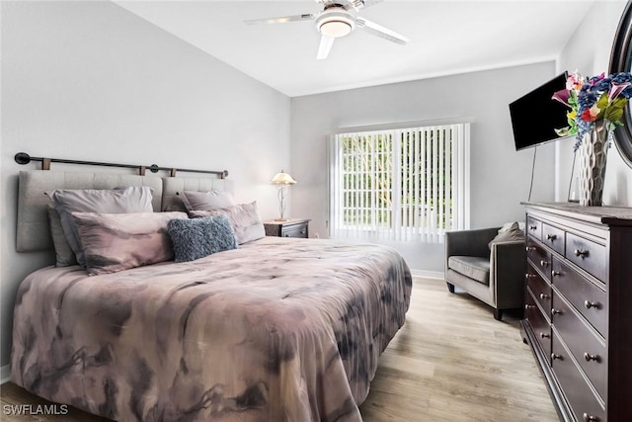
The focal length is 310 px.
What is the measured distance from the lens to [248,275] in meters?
1.77

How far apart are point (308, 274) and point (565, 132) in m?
2.03

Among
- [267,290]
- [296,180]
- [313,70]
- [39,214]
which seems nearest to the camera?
[267,290]

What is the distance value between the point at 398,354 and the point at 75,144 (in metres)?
2.86

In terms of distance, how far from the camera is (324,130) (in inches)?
196

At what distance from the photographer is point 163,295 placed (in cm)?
145

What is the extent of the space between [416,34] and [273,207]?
2931 millimetres

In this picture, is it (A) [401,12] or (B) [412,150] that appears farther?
(B) [412,150]

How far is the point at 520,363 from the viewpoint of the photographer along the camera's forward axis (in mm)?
2186

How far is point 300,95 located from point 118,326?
4.43m

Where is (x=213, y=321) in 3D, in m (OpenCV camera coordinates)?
(-0.42, 0.45, 1.28)

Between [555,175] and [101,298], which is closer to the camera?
[101,298]

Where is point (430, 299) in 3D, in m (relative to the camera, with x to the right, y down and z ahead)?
(1.26, 0.98, 3.48)

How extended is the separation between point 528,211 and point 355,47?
2.36 meters

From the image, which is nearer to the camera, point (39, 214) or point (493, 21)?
point (39, 214)

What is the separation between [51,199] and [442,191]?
404cm

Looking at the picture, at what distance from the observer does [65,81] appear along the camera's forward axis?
2291 mm

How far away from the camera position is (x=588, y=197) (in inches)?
72.4

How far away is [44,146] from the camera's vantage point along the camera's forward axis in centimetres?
218

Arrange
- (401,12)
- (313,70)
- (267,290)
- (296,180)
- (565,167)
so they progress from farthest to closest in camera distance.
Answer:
1. (296,180)
2. (313,70)
3. (565,167)
4. (401,12)
5. (267,290)

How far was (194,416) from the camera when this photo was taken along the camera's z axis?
127 centimetres

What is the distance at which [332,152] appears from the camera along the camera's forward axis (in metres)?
4.91

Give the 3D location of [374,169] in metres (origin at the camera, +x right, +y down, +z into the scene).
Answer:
(0.87, -0.62, 4.67)
